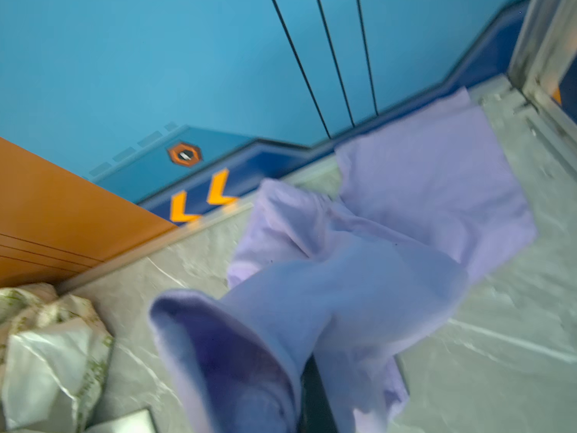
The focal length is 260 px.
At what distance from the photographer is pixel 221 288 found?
0.389m

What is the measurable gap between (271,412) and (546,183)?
353 millimetres

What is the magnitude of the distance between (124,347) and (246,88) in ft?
1.375

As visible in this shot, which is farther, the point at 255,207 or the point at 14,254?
the point at 14,254

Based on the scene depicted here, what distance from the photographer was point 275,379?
77mm

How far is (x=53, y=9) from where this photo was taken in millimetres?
208

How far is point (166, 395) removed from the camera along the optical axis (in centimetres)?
36.3

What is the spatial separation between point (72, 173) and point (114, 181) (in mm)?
48

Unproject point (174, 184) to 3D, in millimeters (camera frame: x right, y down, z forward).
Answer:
(-178, -48, 405)

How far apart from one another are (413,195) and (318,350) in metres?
0.273

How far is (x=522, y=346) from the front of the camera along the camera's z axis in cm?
23.5

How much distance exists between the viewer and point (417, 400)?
252 millimetres

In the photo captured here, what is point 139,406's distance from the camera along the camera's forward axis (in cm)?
37.5

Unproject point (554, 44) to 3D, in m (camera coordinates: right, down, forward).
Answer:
(0.307, -0.186, 0.292)

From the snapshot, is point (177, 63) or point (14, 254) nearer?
point (177, 63)

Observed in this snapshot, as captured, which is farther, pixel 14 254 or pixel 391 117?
pixel 14 254

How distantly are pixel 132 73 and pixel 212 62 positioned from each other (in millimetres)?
80

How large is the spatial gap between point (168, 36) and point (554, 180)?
1.349 feet

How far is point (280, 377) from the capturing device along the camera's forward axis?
0.077 meters

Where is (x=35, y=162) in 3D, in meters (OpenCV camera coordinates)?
(-0.312, -0.063, 0.321)

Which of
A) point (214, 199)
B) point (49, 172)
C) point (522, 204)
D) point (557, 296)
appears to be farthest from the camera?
point (214, 199)

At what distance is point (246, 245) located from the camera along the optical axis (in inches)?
14.75

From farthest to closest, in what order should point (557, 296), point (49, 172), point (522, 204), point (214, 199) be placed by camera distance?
point (214, 199) → point (49, 172) → point (522, 204) → point (557, 296)
